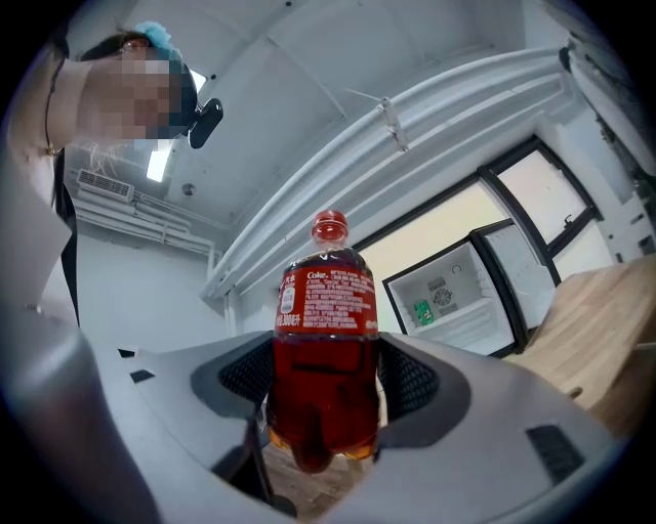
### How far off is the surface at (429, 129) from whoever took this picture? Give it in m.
0.772

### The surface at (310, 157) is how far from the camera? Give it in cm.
167.2

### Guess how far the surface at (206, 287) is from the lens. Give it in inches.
70.8

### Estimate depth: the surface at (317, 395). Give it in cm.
5.9

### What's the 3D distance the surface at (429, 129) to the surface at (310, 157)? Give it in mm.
1336

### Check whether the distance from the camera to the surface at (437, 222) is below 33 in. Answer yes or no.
no

